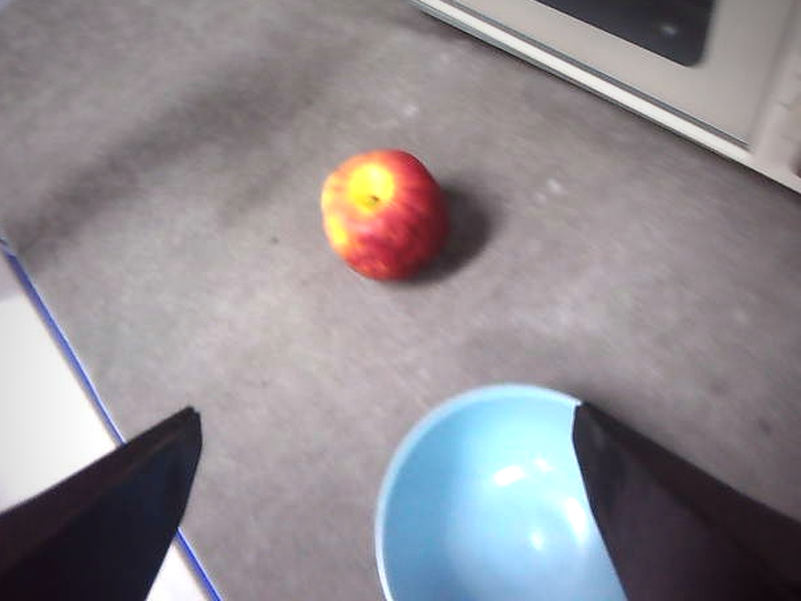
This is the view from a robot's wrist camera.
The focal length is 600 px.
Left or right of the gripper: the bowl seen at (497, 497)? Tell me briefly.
Confirmed: right.
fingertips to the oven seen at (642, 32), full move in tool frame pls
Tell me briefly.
Travel 5.2 in right, 3.1 in up and 9.2 in forward.
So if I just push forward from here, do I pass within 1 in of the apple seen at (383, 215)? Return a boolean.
True
